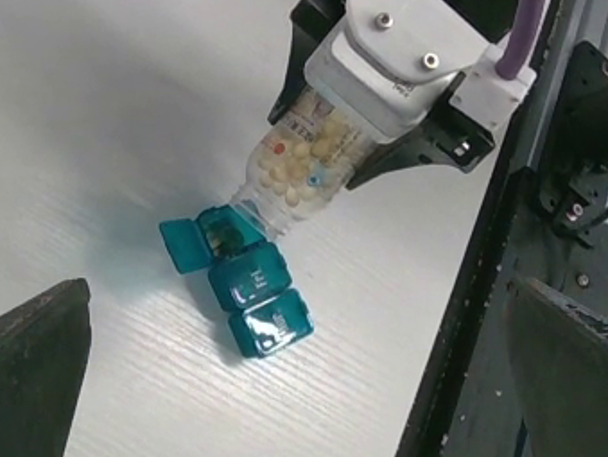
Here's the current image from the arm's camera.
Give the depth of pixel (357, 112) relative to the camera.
Pixel (357, 112) sits about 24 centimeters away.
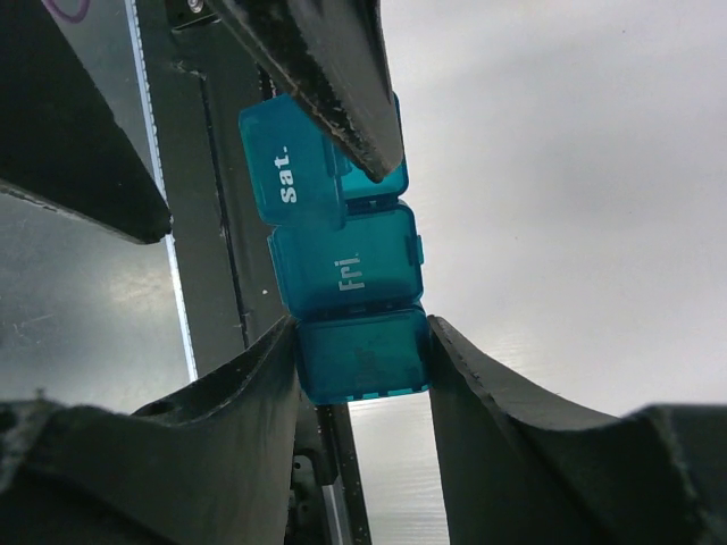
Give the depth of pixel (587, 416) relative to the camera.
Pixel (587, 416) sits about 7 centimeters away.
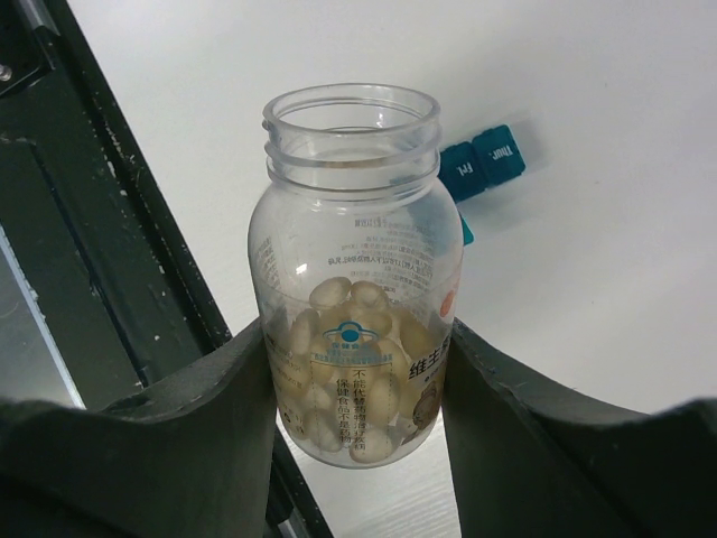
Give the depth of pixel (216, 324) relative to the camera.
Pixel (216, 324) sits about 38 centimeters away.
